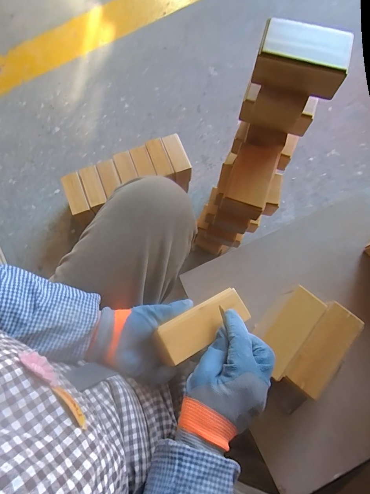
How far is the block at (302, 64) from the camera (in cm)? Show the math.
Edge pixels: (259, 48), (348, 68)
Actual size ≈ 13.3 cm
Size in pixels = √((348 - 259)² + (68 - 48)²) = 91 px
Focal length ≈ 280 px
Distance = focal length × actual size / size in pixels = 280 × 13.3 / 91 = 40.9 cm
